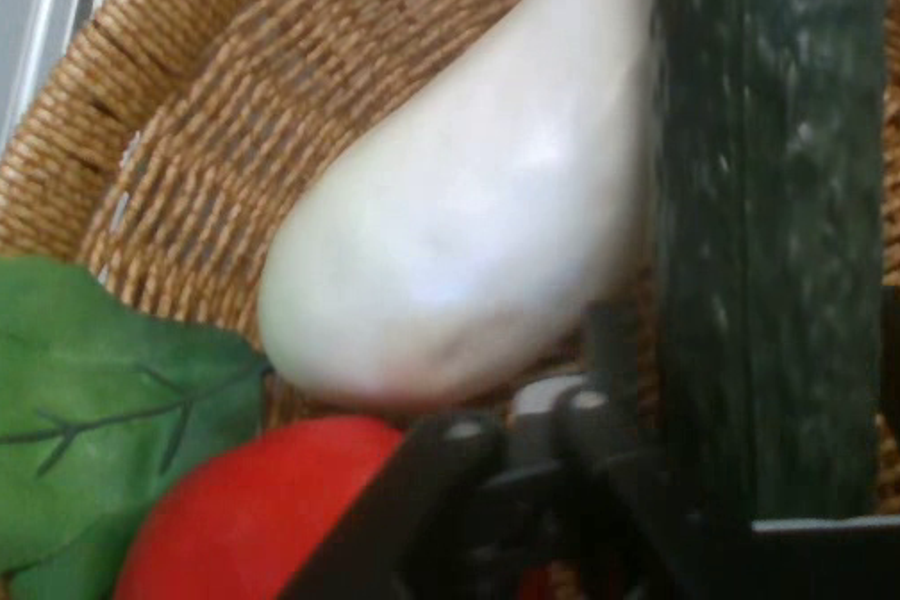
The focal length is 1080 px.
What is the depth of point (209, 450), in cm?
21.4
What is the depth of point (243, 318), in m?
0.246
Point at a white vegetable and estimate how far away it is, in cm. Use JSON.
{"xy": [465, 227], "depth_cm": 19.7}
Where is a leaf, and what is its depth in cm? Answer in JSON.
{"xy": [88, 406], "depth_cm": 21.0}
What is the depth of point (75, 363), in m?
0.214
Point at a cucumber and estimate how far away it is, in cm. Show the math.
Position in the image: (766, 138)
Opposite edges: (659, 131), (881, 134)
Size in the image = √((881 − 659)² + (134 − 131)²) = 222 px
Real size ≈ 3.4 cm
Depth = focal length × real size ÷ size in the image = 1080 × 3.4 ÷ 222 = 16.5 cm
